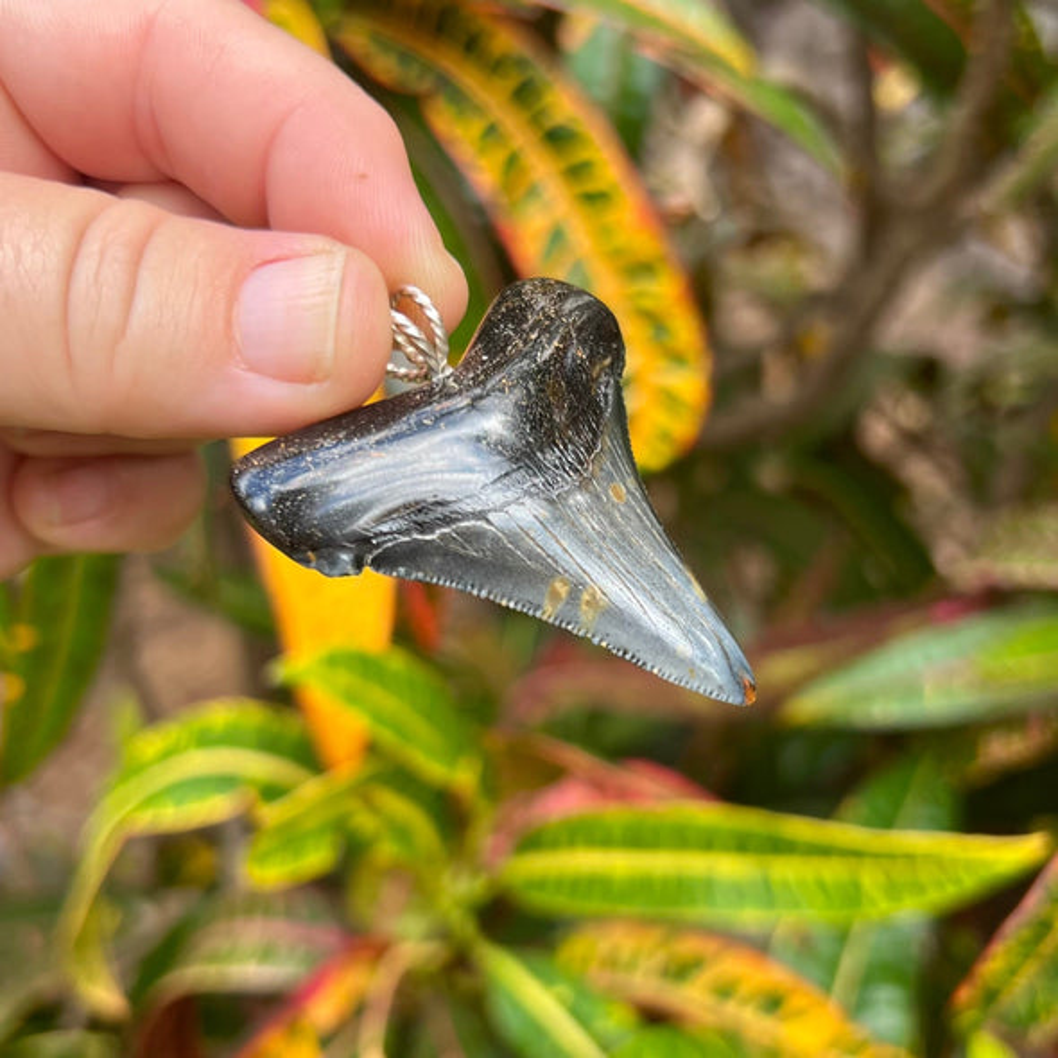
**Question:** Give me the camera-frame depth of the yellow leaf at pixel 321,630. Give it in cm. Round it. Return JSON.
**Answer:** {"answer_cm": 26}

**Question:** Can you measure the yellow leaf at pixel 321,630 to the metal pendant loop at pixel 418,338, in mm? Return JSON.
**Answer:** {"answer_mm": 79}

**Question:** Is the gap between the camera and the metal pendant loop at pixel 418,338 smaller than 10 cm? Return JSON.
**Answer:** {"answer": false}

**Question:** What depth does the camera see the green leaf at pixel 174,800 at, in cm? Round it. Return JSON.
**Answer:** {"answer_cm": 27}

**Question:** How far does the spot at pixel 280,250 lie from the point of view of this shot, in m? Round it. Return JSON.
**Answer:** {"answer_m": 0.17}

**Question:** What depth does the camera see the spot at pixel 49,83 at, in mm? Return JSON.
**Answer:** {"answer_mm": 210}

